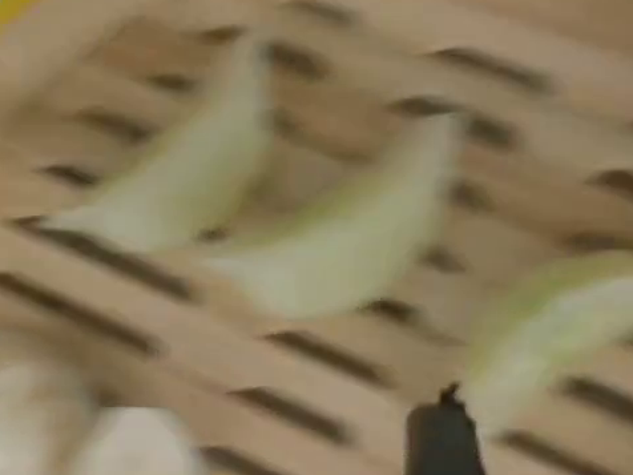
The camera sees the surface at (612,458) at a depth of 26 centimetres.
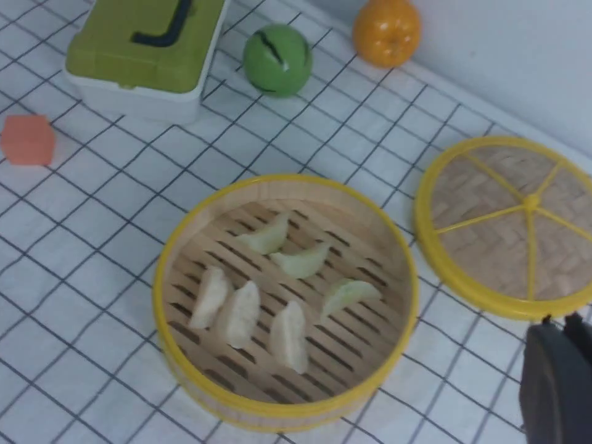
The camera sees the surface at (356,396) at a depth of 43 centimetres.
